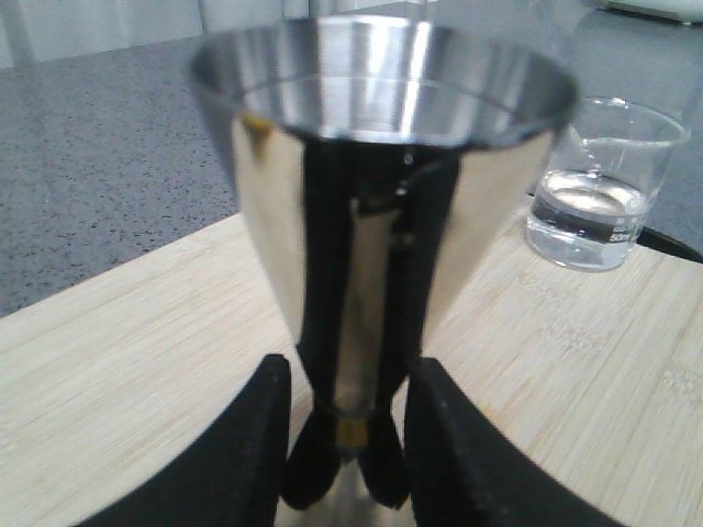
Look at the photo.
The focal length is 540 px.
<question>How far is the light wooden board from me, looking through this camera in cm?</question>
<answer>about 16.6 cm</answer>
